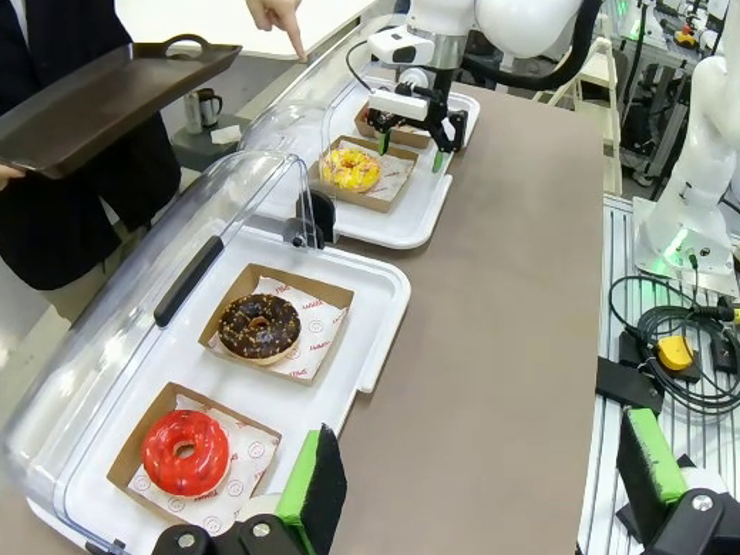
Question: Which way should the wrist shift in the image, left or right, to go from hovering above the red donut located at (187, 447) to hovering above the yellow sprinkled donut located at (347, 170)?
Answer: Right

Question: Suppose the lens is sharp at the distance of the red donut located at (187, 447). Is the yellow sprinkled donut located at (347, 170) blurry from being behind the focus or in front of the focus?
Answer: Behind the focus

Question: If you had to point to where the red donut located at (187, 447) isn't, would you point right or left of centre?
Answer: Right

Question: To spot the white plastic display tray located at (171, 355) near the beginning of an edge-to-edge sweep of the photo, should the sweep begin at the left or right edge?
Answer: Left

